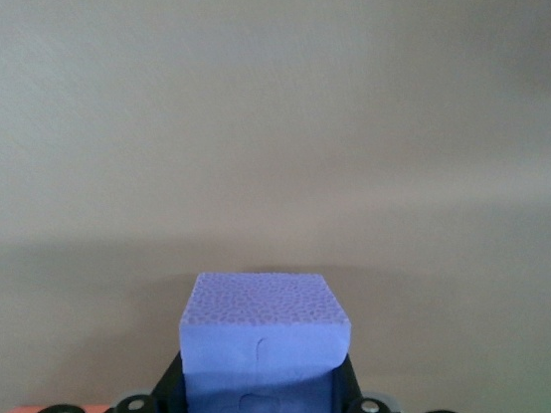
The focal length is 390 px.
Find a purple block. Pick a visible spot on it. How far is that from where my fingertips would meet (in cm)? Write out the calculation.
Where the fingertips would meet: pixel (263, 383), depth ≈ 16.4 cm
Purple block: pixel (266, 336), depth ≈ 13.1 cm
Ahead = object depth − fingertip depth = 13.1 − 16.4 = -3.3 cm
Right of the fingertips ≈ 0.3 cm
Down from the fingertips ≈ -2.8 cm
Total distance = √(ahead² + right² + down²) = √((-3.3)² + 0.3² + (-2.8)²) = 4.3 cm
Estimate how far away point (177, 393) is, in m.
0.131
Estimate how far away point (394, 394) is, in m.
0.237
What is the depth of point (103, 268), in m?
0.209
